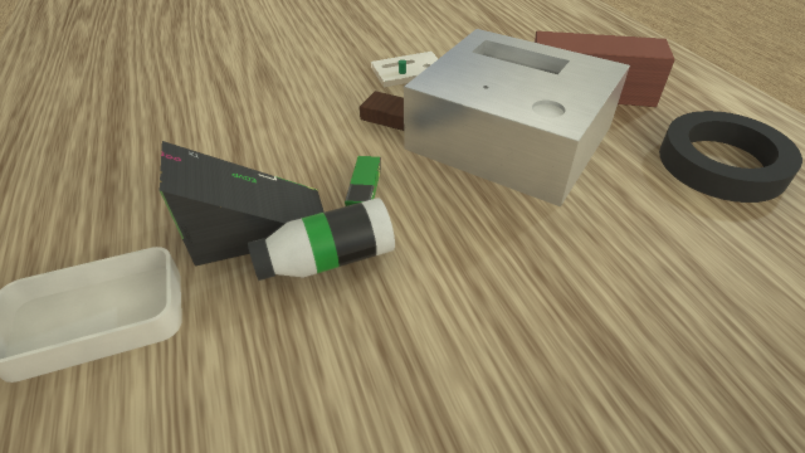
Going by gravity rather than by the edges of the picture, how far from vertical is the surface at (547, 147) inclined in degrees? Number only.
0
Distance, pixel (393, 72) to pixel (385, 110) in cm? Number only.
10
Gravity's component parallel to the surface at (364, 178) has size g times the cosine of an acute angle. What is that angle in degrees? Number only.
90
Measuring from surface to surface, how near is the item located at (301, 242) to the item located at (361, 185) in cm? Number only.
2
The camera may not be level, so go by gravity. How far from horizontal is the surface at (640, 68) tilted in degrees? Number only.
90
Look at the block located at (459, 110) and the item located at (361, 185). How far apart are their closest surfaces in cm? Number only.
4
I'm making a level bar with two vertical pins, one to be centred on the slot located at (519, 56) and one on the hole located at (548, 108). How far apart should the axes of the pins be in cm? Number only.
10
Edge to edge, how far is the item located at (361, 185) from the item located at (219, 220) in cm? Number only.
2
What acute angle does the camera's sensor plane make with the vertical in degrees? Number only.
45
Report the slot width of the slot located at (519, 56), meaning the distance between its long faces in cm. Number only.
3
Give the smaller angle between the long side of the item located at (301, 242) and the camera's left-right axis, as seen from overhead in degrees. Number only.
21
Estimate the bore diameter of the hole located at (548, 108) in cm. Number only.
3
